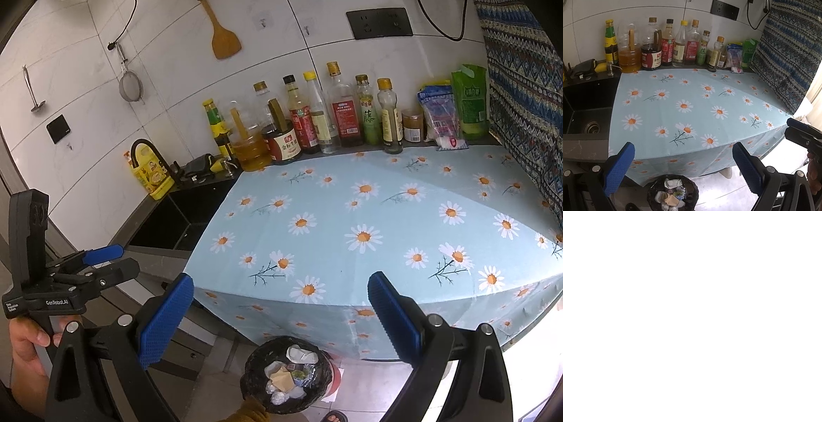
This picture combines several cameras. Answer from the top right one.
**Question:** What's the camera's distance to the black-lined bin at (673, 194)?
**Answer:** Around 50.0 cm.

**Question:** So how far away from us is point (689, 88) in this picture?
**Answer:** Around 50.4 cm.

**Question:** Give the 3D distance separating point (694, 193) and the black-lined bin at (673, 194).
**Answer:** Around 11.2 cm.

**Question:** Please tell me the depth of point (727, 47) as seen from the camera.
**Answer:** Around 64.4 cm.

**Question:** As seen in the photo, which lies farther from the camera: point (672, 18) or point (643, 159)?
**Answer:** Point (672, 18).

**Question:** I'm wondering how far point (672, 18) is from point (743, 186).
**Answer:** Around 151.6 cm.

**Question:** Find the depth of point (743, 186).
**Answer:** Around 99.2 cm.

